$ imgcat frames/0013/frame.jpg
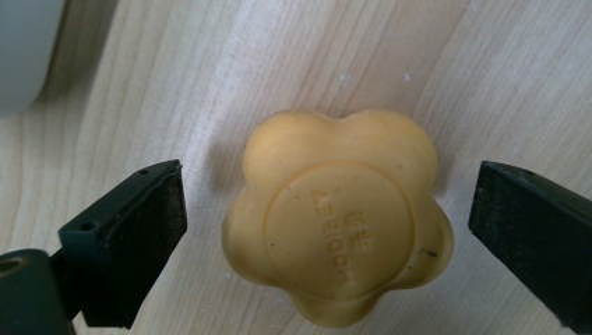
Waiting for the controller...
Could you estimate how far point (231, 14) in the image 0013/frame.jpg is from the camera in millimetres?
Estimated at 96 millimetres.
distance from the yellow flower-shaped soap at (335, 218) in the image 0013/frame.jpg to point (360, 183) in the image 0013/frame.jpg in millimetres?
approx 10 millimetres
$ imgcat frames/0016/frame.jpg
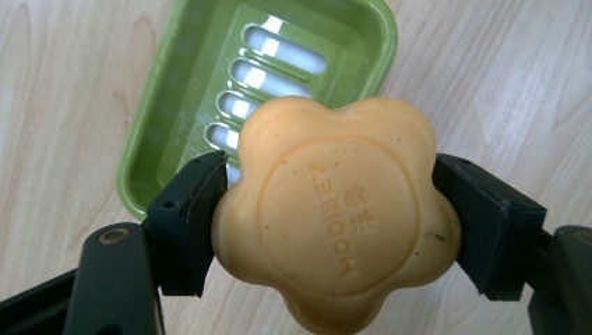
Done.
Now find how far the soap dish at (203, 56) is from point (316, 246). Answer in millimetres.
approx 117 millimetres
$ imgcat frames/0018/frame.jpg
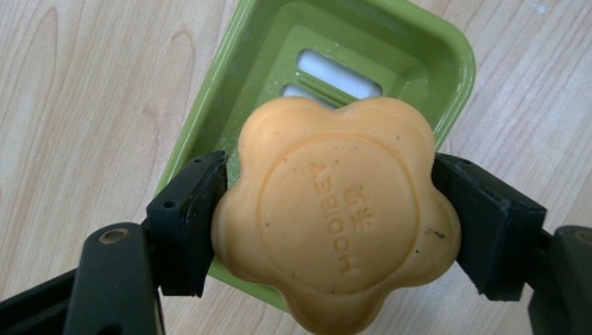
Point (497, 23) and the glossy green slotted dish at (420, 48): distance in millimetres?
I'd say 55 millimetres.
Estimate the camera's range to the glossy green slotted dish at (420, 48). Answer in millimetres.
About 119 millimetres from the camera.
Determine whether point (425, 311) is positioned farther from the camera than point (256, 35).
yes
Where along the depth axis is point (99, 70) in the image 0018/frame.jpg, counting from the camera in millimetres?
About 151 millimetres from the camera.
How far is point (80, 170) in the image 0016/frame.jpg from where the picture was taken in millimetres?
The depth is 174 millimetres.
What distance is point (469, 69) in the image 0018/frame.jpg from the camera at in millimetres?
It's about 110 millimetres away.
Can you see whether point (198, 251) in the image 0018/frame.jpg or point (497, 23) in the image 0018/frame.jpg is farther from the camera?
point (497, 23) in the image 0018/frame.jpg
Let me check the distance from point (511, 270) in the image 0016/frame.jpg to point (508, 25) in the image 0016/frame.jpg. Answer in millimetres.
Straight line: 144 millimetres.
